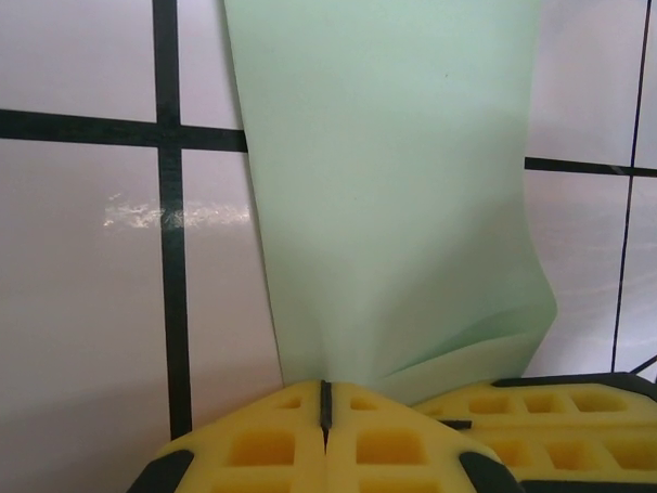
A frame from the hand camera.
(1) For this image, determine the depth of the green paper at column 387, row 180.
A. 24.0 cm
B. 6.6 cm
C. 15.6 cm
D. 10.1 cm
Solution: D
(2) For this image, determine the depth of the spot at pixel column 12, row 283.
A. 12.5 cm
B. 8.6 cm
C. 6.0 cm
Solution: C
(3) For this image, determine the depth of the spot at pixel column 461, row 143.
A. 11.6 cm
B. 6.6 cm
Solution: A
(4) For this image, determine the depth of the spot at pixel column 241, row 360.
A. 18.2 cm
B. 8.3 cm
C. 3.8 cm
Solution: B
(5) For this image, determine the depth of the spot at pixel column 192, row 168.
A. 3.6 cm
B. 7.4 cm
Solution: B
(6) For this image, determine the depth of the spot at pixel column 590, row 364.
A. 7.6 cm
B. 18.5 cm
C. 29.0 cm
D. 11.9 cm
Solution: B
